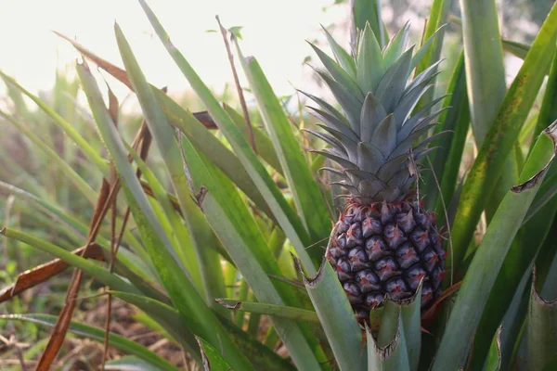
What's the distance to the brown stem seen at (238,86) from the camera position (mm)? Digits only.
835
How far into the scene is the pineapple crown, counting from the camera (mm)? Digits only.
690
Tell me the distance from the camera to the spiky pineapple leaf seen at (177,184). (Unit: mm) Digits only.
782
